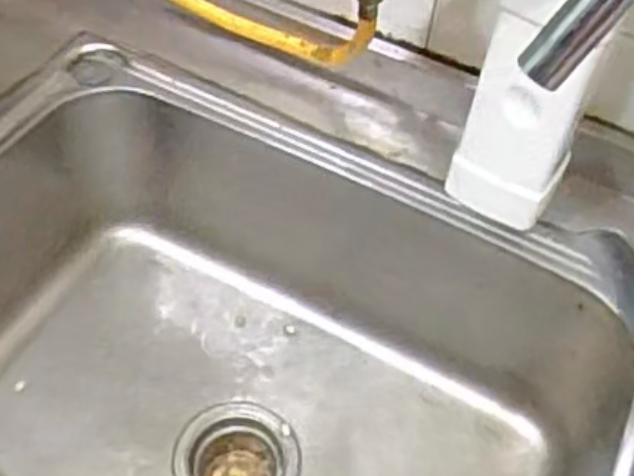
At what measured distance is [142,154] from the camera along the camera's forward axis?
0.85 metres

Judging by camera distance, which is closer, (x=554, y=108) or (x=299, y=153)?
(x=554, y=108)

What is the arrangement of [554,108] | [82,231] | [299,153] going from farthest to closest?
[82,231]
[299,153]
[554,108]

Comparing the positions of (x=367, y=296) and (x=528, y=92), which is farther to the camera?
(x=367, y=296)

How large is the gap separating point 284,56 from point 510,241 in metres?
0.26

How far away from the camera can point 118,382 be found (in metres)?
0.83

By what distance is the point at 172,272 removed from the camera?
903 millimetres

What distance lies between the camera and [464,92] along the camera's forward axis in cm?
77.8

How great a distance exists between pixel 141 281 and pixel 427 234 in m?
0.30

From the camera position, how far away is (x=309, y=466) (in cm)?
80.7

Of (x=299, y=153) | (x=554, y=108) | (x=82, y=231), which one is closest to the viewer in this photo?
(x=554, y=108)

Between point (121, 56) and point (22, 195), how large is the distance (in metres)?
0.18

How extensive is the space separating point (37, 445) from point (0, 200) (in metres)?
0.25

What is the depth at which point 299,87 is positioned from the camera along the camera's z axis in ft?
2.68

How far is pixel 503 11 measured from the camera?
62.4cm

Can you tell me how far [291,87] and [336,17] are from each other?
75 millimetres

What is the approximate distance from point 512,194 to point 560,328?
5.39 inches

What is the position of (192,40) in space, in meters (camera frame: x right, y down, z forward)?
(-0.115, -0.184, 0.836)

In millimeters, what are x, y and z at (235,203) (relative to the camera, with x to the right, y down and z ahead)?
(-77, -33, 855)

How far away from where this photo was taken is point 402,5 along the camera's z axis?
2.493 feet

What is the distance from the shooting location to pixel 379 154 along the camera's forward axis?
779 millimetres

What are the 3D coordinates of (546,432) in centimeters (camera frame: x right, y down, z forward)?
(20.6, 17.5, 81.9)

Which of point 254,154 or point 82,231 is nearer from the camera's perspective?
point 254,154
